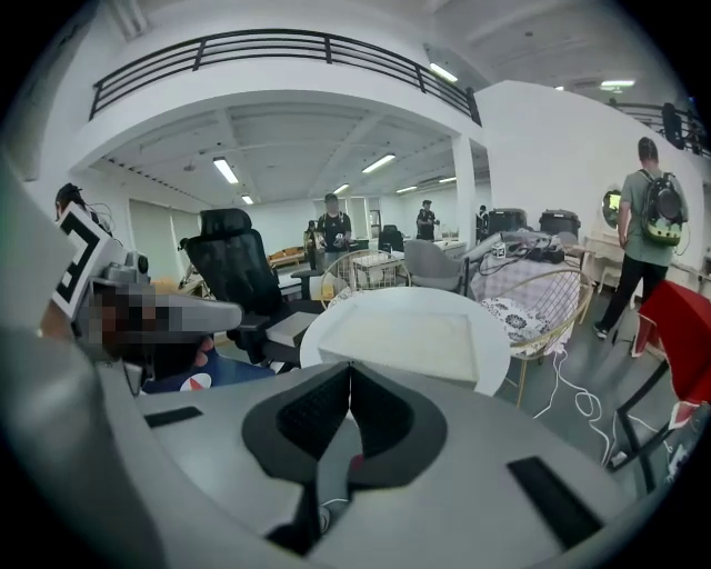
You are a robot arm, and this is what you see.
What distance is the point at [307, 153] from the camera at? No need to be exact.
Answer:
Approximately 2.9 metres.
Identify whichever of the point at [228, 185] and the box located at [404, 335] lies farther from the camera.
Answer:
The point at [228, 185] is farther.
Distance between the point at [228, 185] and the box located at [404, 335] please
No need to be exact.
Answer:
Roughly 5.2 metres in a straight line.
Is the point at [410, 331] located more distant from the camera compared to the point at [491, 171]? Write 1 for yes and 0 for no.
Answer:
0
